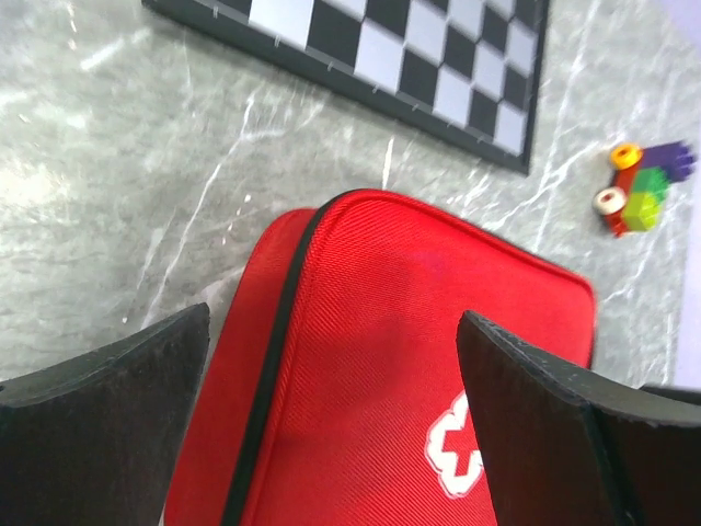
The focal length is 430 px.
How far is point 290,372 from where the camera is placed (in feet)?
0.531

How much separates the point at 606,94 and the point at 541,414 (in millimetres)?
533

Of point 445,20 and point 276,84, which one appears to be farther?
point 445,20

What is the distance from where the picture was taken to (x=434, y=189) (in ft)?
1.123

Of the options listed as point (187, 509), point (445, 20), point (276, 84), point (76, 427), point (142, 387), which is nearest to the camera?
point (76, 427)

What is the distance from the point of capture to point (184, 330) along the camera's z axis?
0.128 metres

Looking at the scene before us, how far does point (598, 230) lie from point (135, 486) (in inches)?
20.80

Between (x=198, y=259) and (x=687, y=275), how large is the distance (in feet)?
2.405

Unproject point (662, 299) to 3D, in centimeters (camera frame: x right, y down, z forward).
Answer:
(44.6, 4.8, 60.4)

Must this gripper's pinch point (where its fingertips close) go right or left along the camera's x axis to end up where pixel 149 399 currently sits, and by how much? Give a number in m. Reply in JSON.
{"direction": "left", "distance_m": 0.043}

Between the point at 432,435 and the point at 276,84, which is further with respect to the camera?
the point at 276,84

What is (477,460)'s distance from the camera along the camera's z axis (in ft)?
0.773

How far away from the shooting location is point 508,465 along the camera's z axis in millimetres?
101

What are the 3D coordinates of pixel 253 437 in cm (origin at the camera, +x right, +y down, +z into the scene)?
(-3.5, 6.3, 15.6)

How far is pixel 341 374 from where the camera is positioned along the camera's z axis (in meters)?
0.176

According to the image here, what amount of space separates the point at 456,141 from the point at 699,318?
0.591 metres

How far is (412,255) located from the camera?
196 millimetres

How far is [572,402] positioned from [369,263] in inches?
4.54

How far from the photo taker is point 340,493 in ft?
0.586

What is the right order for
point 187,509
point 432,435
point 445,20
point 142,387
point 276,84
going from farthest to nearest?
1. point 445,20
2. point 276,84
3. point 432,435
4. point 187,509
5. point 142,387

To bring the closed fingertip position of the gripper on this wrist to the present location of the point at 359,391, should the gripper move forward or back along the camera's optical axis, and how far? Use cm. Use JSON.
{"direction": "forward", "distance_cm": 3.3}

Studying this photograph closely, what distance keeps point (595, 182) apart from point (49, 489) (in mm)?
545

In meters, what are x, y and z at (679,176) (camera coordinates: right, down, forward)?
(0.359, -0.096, 0.460)

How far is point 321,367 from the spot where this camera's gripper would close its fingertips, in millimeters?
31

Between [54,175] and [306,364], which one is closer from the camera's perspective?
[306,364]

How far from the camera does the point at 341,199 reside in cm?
17.6

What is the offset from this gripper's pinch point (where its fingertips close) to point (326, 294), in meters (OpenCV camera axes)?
(-0.003, -0.006, 0.020)
